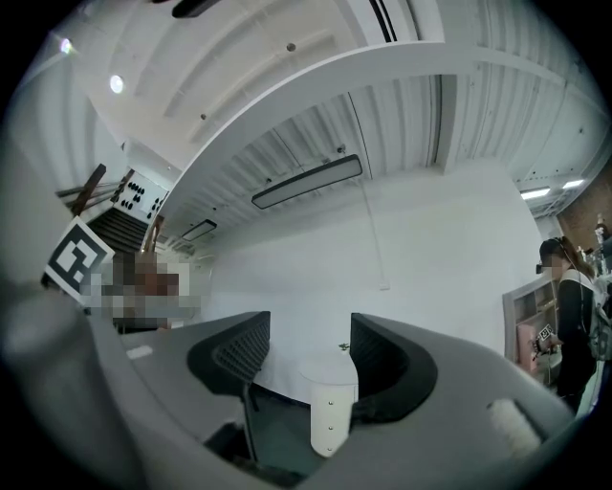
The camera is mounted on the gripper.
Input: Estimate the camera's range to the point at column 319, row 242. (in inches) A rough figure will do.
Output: About 62 inches.
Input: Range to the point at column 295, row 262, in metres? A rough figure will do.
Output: Roughly 1.64 metres.
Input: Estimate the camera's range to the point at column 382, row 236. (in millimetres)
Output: Maybe 1285 millimetres.
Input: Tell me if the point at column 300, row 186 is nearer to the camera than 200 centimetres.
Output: yes
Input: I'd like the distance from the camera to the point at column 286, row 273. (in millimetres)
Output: Approximately 1638 millimetres.
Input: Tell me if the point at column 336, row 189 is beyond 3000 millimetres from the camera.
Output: no
